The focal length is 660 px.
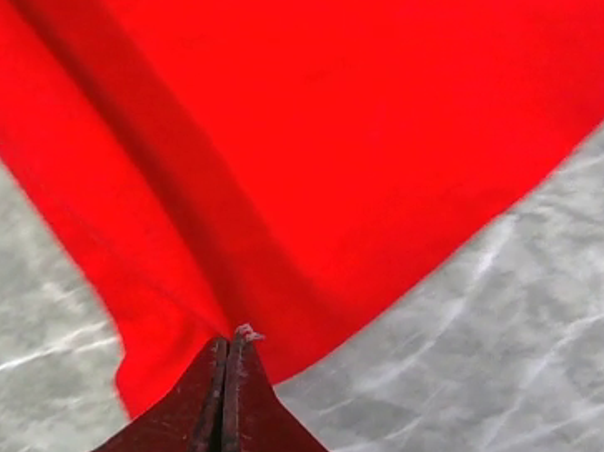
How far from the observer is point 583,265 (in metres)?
0.186

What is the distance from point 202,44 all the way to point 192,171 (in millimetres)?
31

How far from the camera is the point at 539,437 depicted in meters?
0.199

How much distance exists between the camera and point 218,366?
122mm

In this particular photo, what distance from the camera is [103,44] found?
158mm

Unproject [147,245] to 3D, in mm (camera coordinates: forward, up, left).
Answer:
(169, -5, 41)

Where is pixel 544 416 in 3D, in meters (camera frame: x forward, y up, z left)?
(0.198, -0.057, -0.073)

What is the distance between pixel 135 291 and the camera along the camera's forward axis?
173 mm

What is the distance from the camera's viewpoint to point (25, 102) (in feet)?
0.525

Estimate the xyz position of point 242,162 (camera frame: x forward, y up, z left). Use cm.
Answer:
(16.8, 1.6, 1.5)

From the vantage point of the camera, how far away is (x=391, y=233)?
0.575 feet

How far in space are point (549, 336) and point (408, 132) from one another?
74mm

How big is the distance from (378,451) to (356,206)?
77 mm

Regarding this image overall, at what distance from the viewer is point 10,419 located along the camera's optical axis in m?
0.184

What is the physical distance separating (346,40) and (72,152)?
7.3 centimetres

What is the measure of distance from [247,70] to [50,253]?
71 mm

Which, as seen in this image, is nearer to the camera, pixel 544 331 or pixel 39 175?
pixel 39 175

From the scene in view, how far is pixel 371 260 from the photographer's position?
17.6 centimetres

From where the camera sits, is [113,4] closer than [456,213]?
Yes

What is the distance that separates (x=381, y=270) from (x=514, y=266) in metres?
0.038

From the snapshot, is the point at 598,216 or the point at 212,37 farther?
the point at 598,216
